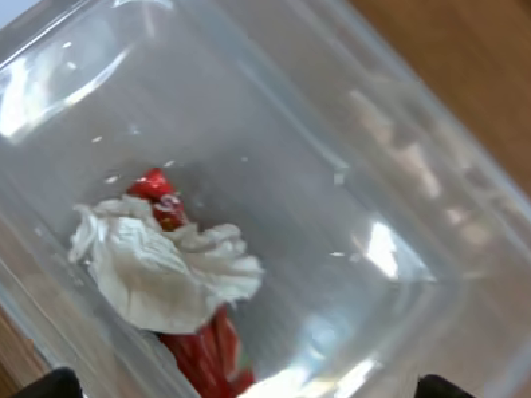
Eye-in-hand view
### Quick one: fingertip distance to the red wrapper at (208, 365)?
144 millimeters.

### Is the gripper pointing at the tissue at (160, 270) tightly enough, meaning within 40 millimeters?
No.

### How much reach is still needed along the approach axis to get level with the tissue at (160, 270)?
118 millimeters.

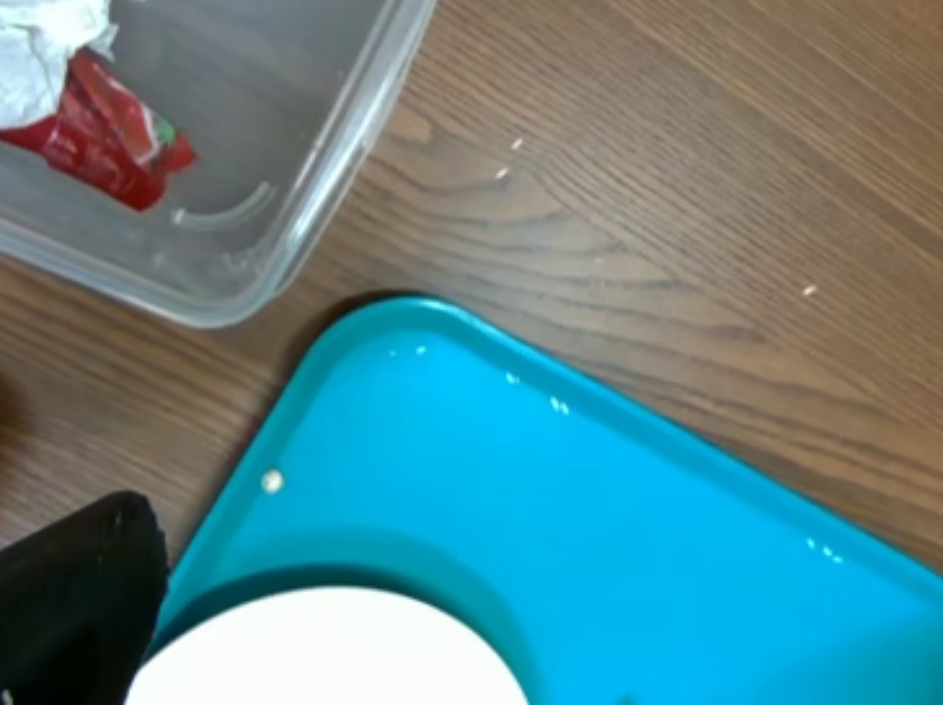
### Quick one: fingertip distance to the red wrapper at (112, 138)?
269 millimeters.

